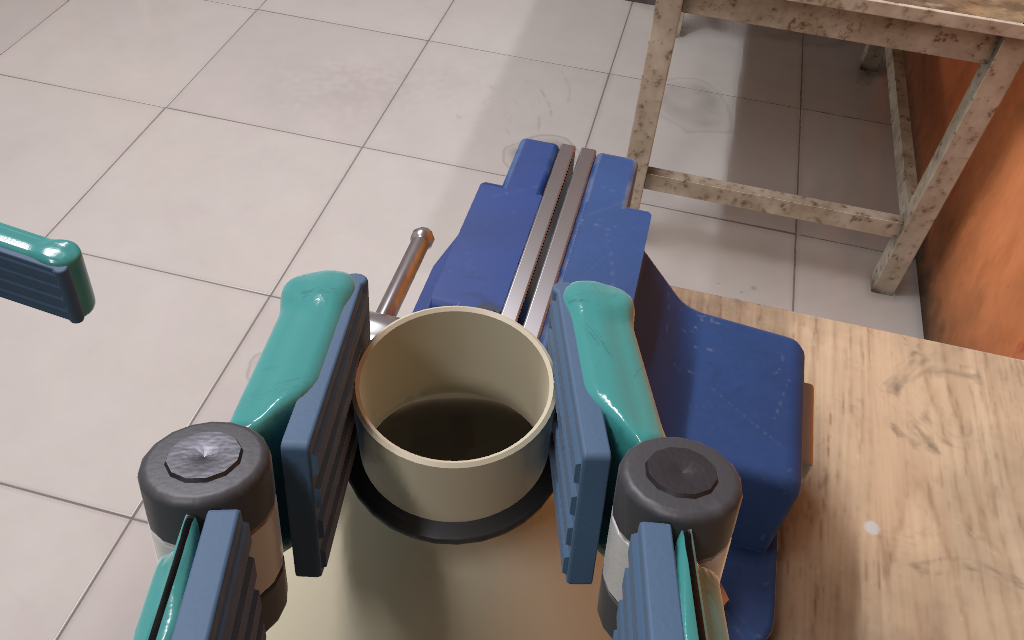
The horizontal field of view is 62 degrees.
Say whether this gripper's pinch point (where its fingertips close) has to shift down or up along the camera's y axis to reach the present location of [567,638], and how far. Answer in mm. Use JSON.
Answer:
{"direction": "down", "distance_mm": 45}

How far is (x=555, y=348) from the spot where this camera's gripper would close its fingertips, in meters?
0.017

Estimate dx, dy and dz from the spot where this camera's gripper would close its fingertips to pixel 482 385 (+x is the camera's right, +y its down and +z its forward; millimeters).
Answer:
(4, 1, 22)

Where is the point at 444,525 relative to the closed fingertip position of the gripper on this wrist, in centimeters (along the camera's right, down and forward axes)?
(-0.2, 2.1, -0.2)

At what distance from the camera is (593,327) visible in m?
0.129

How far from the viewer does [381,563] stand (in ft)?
0.466

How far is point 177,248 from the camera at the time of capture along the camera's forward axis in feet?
5.710

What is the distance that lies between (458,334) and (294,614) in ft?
0.194

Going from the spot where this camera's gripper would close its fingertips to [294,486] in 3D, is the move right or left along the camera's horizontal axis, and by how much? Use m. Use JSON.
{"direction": "left", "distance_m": 0.018}

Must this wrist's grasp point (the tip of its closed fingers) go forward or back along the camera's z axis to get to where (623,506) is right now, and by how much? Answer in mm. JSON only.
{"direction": "back", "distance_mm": 35}

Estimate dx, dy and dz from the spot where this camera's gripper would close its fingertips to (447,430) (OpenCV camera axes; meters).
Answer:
(-0.008, 0.018, 0.083)

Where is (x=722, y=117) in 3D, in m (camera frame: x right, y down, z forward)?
(0.533, -0.512, 2.156)

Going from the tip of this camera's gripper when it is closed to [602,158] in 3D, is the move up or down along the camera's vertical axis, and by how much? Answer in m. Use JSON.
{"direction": "up", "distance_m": 0.080}

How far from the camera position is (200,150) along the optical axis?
6.418 feet

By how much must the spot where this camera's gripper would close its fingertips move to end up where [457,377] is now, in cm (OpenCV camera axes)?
(-0.1, 0.0, 2.1)

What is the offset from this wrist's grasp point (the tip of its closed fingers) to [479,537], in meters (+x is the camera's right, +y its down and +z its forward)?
(0.004, 0.023, -0.003)

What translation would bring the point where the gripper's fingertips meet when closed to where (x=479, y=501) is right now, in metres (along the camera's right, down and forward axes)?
(0.004, 0.017, -0.005)

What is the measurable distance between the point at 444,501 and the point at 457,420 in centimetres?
8.6

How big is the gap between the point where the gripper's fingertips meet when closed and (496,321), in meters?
0.014

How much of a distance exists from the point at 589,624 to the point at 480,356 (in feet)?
0.171
